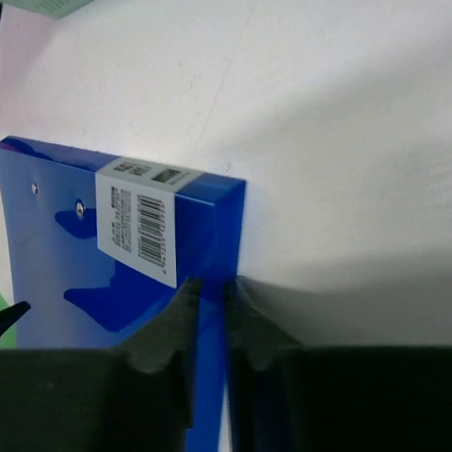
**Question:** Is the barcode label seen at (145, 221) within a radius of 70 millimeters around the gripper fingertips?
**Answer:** yes

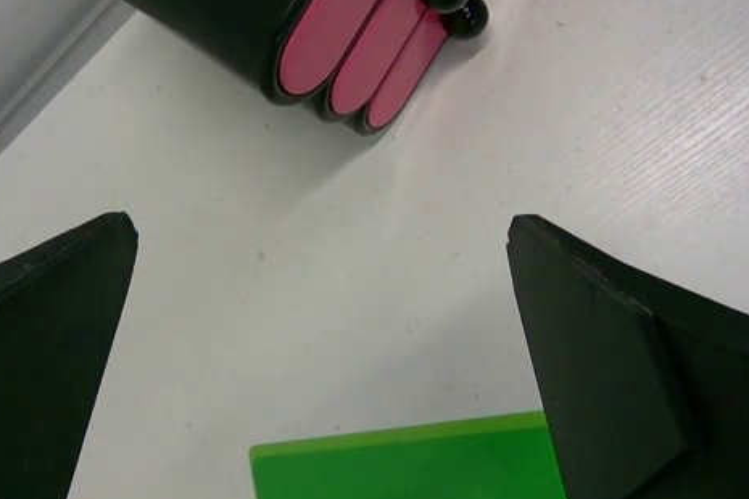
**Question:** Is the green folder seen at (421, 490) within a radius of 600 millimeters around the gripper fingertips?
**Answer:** yes

